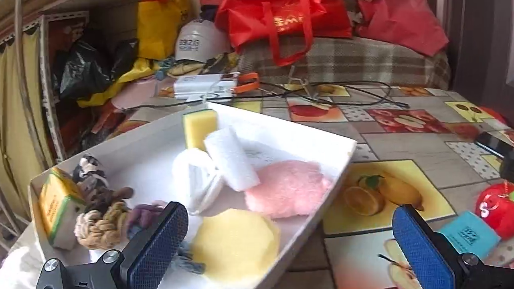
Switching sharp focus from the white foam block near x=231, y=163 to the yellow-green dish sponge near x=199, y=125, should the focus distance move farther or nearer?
farther

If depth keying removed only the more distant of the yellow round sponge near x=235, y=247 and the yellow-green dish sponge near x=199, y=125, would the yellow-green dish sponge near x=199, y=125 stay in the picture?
no

